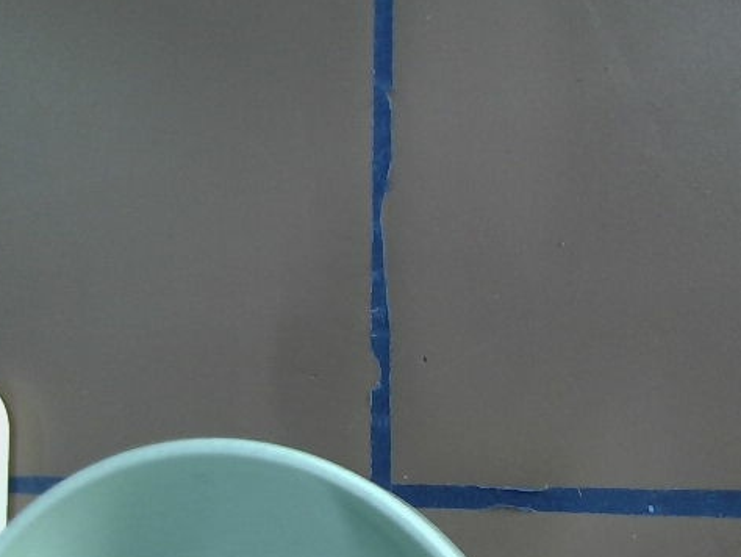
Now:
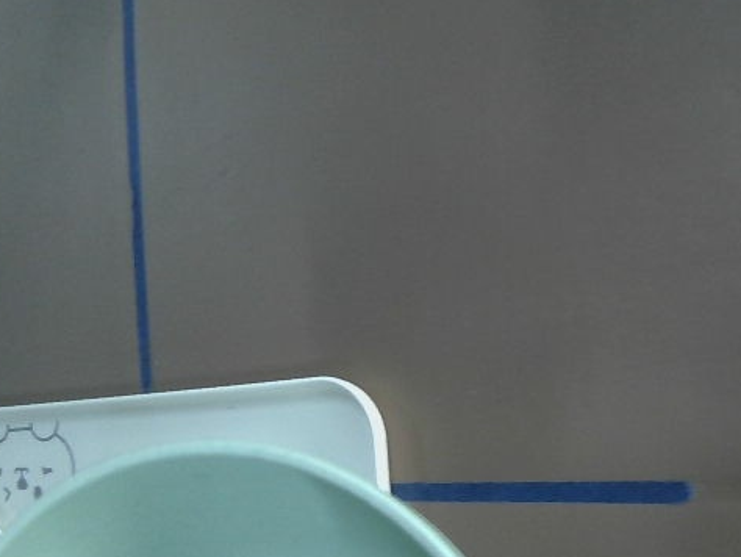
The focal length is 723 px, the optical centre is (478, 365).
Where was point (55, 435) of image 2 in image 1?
out of view
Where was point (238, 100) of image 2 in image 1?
out of view
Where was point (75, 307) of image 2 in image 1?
out of view
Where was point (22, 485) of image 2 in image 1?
out of view
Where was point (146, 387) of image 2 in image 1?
out of view
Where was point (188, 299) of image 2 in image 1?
out of view
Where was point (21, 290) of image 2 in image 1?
out of view
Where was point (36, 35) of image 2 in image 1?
out of view
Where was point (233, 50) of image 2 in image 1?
out of view
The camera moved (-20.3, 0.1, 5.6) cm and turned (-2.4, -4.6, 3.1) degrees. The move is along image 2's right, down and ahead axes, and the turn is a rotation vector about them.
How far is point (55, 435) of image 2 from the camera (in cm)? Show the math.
Same point in image 1: out of view, so can't triangulate
Depth ≈ 47.6 cm
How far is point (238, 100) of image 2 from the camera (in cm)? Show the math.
Same point in image 1: out of view, so can't triangulate
Depth ≈ 41.3 cm
